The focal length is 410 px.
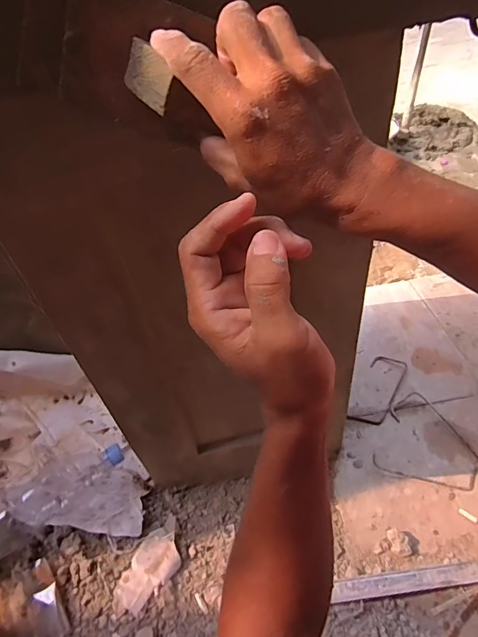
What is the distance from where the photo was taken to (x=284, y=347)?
20.1cm

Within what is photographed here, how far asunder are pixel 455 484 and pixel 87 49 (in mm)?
847

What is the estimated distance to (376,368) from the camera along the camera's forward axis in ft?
3.13

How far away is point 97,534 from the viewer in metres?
0.69

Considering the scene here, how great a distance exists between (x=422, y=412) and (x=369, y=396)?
0.11 meters

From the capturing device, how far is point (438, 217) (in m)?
0.24

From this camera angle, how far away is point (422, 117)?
1.99m

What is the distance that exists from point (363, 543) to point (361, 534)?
0.01 m

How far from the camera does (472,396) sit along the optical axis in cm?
87.9

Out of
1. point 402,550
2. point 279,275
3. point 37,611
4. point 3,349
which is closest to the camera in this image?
point 279,275

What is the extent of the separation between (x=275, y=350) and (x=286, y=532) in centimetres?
14.9

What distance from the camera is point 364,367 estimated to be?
3.163ft

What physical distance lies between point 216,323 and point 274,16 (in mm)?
174

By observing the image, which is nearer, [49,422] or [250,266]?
[250,266]

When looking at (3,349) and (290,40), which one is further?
(3,349)

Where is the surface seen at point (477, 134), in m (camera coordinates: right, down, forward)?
(1.160, -0.893, 1.938)

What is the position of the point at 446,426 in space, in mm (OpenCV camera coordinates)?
(416, 215, 834)

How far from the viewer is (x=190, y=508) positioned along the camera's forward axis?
0.76m

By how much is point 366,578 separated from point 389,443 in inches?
9.97

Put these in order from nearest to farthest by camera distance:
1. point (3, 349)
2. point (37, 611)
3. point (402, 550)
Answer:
point (37, 611) → point (402, 550) → point (3, 349)

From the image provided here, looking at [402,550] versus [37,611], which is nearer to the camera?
[37,611]

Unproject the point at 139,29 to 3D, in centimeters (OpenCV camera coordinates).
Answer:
(-6.0, -17.5, 24.0)

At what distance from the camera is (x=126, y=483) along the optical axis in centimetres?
77.2
